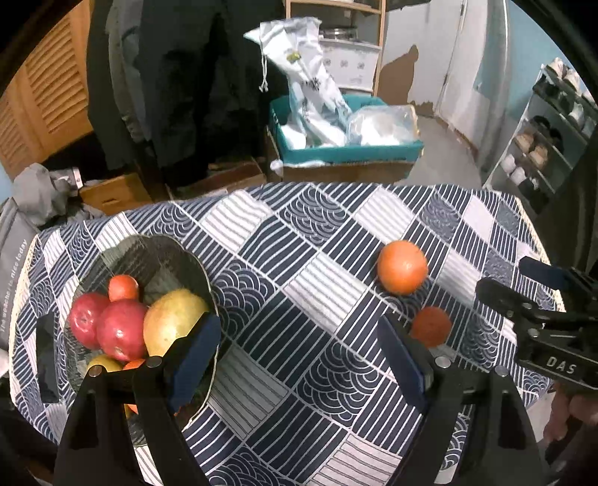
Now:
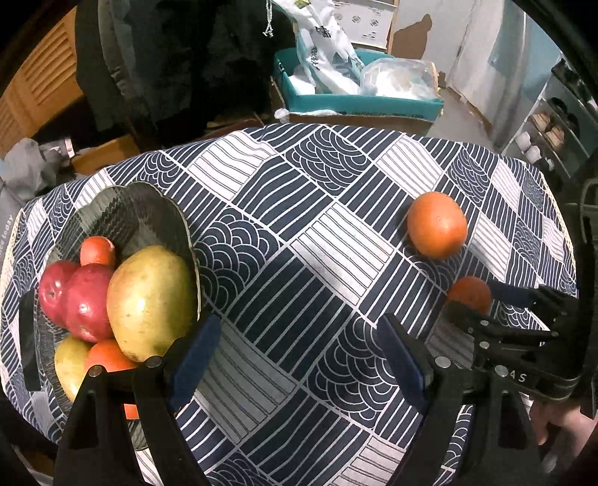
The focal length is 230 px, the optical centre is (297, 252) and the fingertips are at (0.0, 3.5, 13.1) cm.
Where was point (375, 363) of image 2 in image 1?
[350, 377]
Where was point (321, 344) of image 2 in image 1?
[307, 361]
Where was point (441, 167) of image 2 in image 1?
[413, 212]
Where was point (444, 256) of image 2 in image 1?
[410, 291]
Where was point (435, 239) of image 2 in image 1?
[400, 279]
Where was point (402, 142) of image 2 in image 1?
[378, 195]
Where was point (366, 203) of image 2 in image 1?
[344, 251]
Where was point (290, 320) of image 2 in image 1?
[283, 344]
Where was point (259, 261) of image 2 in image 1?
[260, 301]
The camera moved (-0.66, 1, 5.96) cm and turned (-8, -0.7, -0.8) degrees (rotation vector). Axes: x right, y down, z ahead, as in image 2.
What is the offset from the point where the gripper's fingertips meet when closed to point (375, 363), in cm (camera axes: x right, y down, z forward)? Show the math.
Same point in image 1: (350, 377)
Lens distortion: too large to triangulate
Estimated depth ≈ 15.6 cm
Right of the camera ≈ 6.1 cm
Down from the camera ≈ 8.6 cm
Offset = (right, down, depth) − fingertips = (6.1, 8.6, 15.6) − (0.0, 3.5, 13.1) = (6.1, 5.1, 2.5) cm
Is that point where the fingertips would close? no
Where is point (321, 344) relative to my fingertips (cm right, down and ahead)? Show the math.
Same point in image 1: (307, 361)
Lens distortion: too large to triangulate
Estimated depth ≈ 15.5 cm
Right of the camera ≈ 1.8 cm
Down from the camera ≈ 6.6 cm
Offset = (right, down, depth) − fingertips = (1.8, 6.6, 15.5) − (0.0, 3.5, 13.1) = (1.8, 3.1, 2.4) cm
Is that point where the fingertips would close? no
